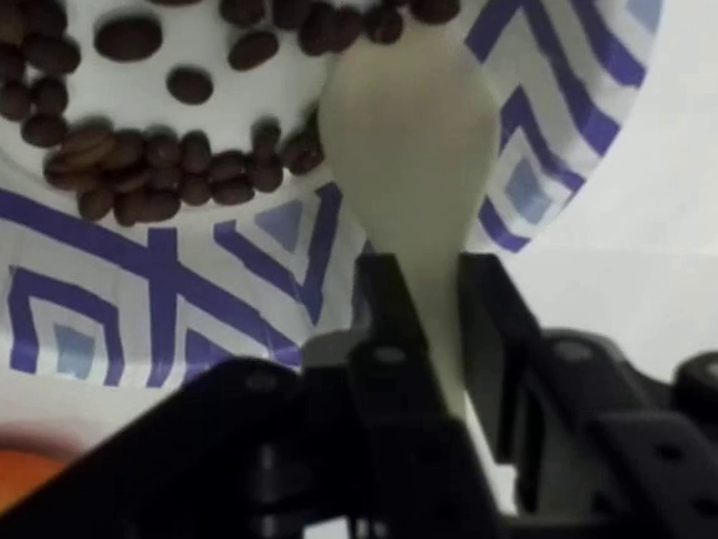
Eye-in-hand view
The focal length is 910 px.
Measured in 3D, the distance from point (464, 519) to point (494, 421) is 2.2 inches.
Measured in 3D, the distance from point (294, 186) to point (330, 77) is 1.2 inches.
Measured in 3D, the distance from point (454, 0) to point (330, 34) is 1.0 inches.
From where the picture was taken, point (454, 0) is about 7.3 inches away.
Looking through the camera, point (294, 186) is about 8.3 inches away.
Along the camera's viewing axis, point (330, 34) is 7.1 inches out.
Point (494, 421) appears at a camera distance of 5.8 inches.
